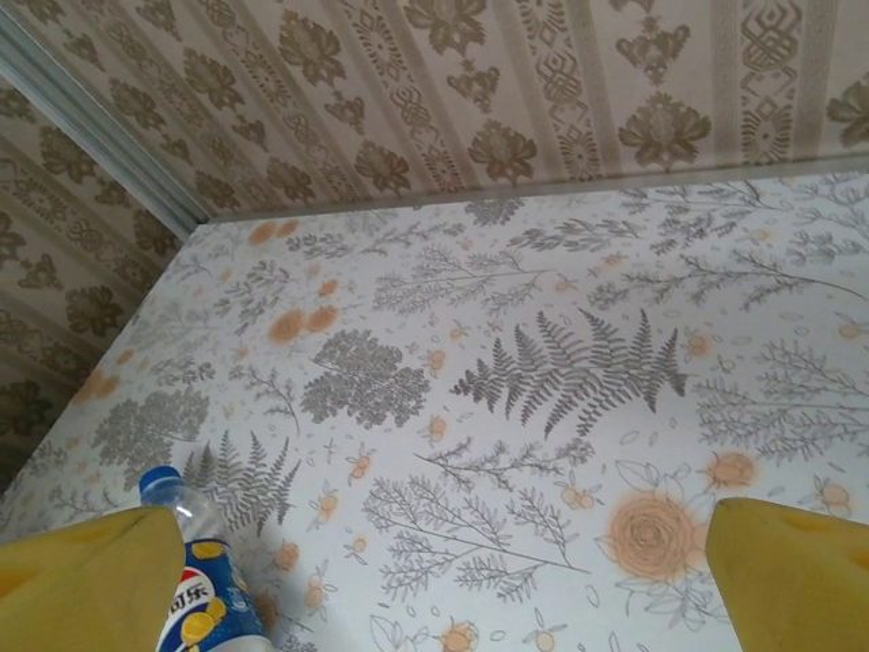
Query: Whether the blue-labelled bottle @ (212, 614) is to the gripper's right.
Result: No.
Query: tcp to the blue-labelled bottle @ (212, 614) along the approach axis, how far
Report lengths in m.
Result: 0.134
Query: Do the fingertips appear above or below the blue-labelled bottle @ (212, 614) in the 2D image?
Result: Above.
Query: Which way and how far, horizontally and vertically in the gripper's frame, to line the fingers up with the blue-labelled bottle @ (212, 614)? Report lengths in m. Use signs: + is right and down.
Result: -0.130, 0.206
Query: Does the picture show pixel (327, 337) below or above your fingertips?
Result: Above.
